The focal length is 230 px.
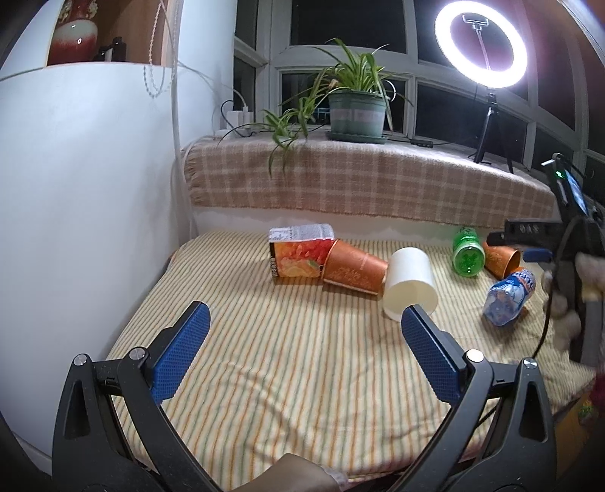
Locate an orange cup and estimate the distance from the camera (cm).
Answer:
(356, 271), 31.1 cm

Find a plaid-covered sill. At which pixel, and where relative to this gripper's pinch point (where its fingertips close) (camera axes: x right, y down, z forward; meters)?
(359, 182), offset (0.109, -0.147, 0.289)

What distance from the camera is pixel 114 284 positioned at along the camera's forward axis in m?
0.294

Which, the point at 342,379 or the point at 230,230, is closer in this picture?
the point at 342,379

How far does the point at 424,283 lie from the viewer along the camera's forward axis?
0.812 ft

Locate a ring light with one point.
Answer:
[480, 44]

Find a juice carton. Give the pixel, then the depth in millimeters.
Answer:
(301,252), 328 millimeters

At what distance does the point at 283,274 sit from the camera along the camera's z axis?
34.3cm

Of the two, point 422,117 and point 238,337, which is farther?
point 422,117

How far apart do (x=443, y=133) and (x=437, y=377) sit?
130.6cm

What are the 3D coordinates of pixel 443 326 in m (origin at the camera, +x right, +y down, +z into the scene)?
(0.196, 0.119, 0.264)

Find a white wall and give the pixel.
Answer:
(83,212)

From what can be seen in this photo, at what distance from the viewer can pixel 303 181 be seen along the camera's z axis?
0.433 m

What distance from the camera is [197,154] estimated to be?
435 millimetres

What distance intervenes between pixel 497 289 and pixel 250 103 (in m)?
1.142

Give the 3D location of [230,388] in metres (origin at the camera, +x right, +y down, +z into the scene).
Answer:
(-0.075, 0.152, 0.197)

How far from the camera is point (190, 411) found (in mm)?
165

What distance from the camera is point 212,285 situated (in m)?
0.346

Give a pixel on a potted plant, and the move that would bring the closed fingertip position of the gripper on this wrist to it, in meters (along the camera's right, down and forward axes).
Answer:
[357, 114], offset (0.122, -0.314, 0.313)

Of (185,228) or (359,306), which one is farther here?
(185,228)

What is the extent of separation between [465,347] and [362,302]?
0.547 ft

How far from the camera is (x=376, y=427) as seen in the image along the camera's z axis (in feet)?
0.517

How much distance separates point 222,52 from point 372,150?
0.554 metres
